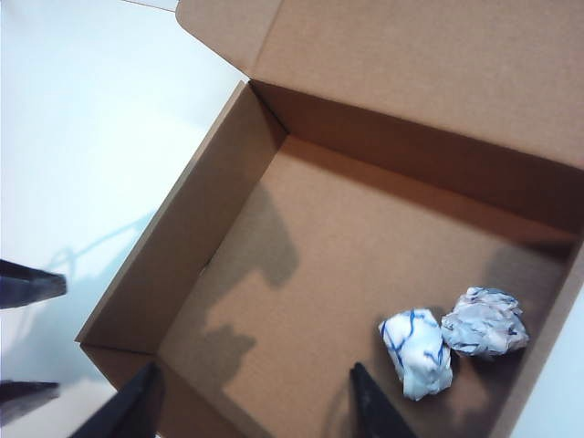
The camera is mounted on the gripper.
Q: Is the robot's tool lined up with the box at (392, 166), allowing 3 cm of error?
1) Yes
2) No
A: 2)
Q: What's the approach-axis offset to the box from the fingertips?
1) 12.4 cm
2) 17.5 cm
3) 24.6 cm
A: 2)
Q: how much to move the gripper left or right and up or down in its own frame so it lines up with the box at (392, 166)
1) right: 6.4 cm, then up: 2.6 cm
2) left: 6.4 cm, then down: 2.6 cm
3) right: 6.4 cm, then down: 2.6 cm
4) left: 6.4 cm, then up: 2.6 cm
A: 3)
